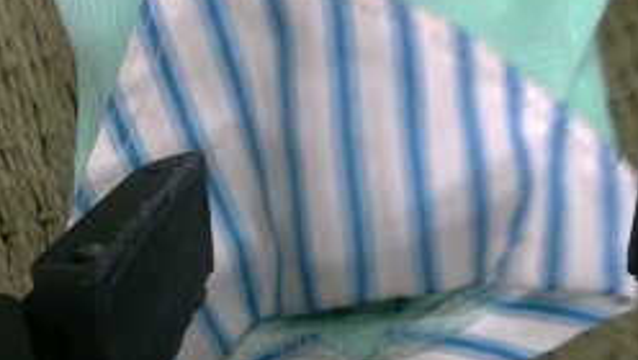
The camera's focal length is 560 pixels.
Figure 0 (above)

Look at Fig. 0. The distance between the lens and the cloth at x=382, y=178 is 129 mm.
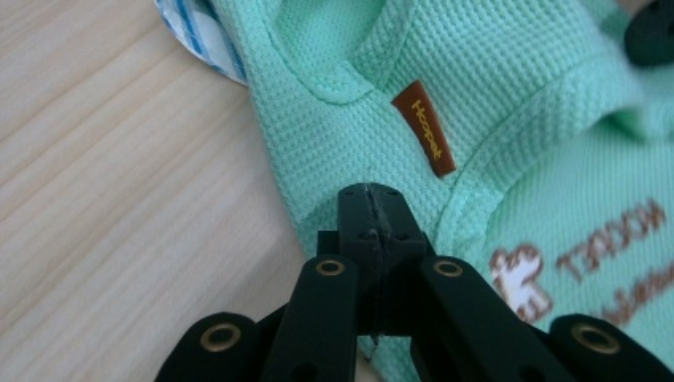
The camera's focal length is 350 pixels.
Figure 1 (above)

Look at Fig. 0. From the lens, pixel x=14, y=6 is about 180 mm away.
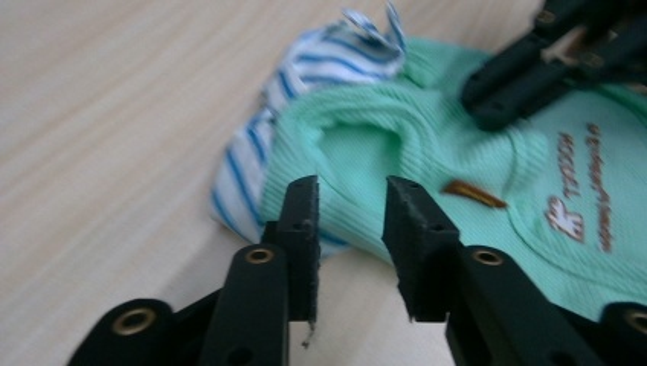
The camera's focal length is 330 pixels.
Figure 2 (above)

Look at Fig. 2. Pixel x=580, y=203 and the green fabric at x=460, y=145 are 80 mm apart.
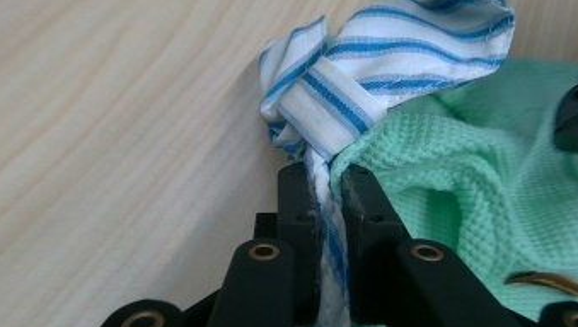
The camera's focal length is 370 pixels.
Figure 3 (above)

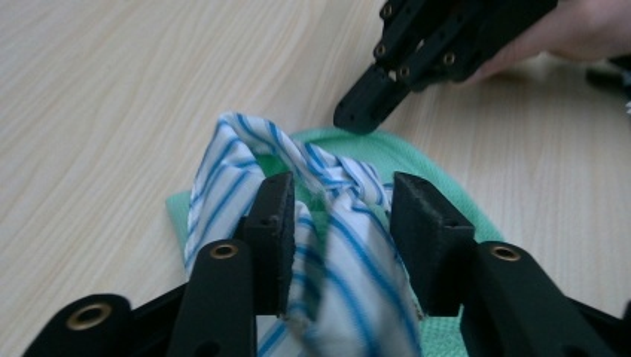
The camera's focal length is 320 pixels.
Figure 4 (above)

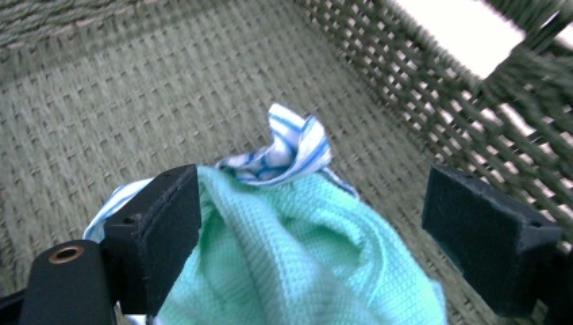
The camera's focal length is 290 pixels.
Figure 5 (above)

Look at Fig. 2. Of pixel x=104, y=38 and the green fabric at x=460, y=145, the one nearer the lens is the green fabric at x=460, y=145.
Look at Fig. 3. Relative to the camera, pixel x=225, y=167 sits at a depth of 145 mm.
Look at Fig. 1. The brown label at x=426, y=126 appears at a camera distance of 110 mm.
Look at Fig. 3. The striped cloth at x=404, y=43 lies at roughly 88 mm from the camera.
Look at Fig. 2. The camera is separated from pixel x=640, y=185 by 183 mm.
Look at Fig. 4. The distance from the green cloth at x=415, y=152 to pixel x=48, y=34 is 321 mm.
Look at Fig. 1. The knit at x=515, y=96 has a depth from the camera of 110 mm.
